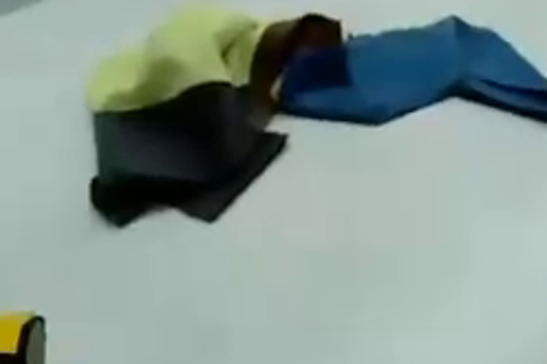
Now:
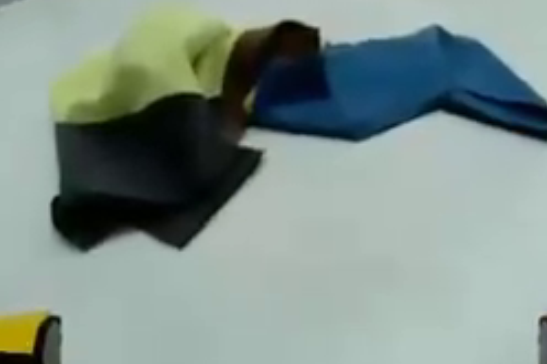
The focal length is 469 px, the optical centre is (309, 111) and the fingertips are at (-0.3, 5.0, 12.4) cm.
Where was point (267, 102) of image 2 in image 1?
[293, 90]
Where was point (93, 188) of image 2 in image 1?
[130, 169]
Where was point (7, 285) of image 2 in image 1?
[43, 265]
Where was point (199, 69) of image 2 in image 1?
[228, 59]
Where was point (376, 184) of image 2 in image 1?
[395, 168]
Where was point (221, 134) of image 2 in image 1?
[248, 120]
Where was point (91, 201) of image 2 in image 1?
[128, 181]
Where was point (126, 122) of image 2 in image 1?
[159, 109]
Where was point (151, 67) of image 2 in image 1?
[182, 58]
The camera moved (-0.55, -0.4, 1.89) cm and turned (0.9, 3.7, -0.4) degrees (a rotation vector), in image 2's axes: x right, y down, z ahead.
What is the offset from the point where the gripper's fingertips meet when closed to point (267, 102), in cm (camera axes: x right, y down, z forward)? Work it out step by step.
Same point in image 1: (293, 90)
Lens distortion: small
Corrected for the turn = (293, 90) rotated by (-0.9, -3.7, 0.4) degrees = (263, 97)
Parallax in y = 97 − 102 = -5 px, too small to triangulate
Estimated depth ≈ 32.9 cm
Right of the camera = (x − centre x) × depth / focal length = (267 − 309) × 32.9 / 469 = -2.9 cm
Down from the camera = (y − centre y) × depth / focal length = (102 − 111) × 32.9 / 469 = -0.6 cm
Offset = (right, down, depth) − fingertips = (-2.9, -0.6, 32.9) − (-0.3, 5.0, 12.4) = (-2.6, -5.6, 20.5) cm
Between the fingers? no
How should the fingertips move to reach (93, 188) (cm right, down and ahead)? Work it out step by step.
Same point in image 1: (130, 169)
Lens distortion: too large to triangulate
Estimated depth ≈ 24.1 cm
Right of the camera ≈ -12.1 cm
Down from the camera ≈ 4.3 cm
Offset = (right, down, depth) − fingertips = (-12.1, 4.3, 24.1) − (-0.3, 5.0, 12.4) = (-11.8, -0.7, 11.7) cm
Between the fingers? no
